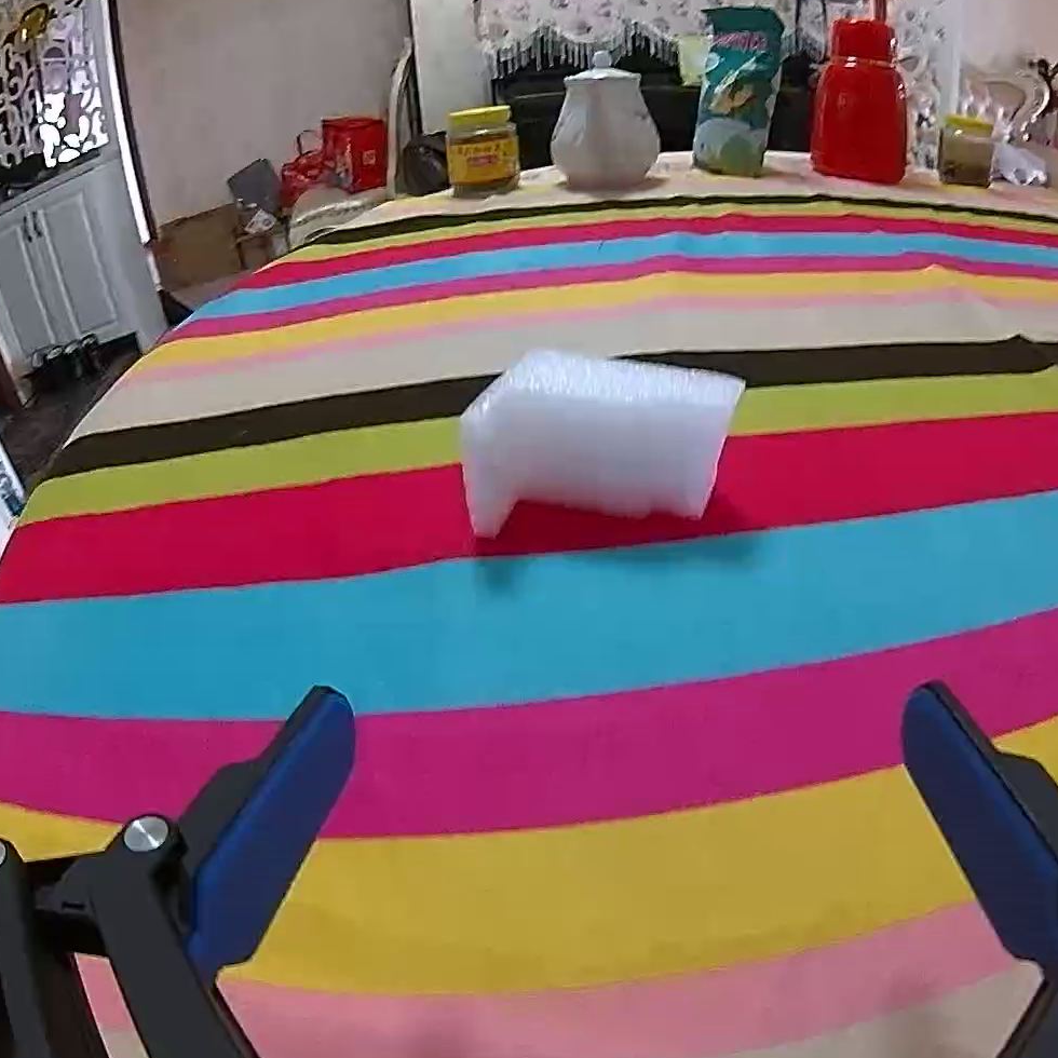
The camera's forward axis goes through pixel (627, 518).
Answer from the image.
Using the camera axes x right, y down, z forward, what are the x, y, z coordinates of the red flask in millimeters? (303, -533, 719)
Tell me the x, y and z of the yellow-lidded jar as seen from the camera, in millimeters, with x right, y down, z forward. (-178, -421, 701)
Determine the vector, in millimeters, from the camera's origin to the green packet, with components along x right, y down, z forward. (138, -518, 716)
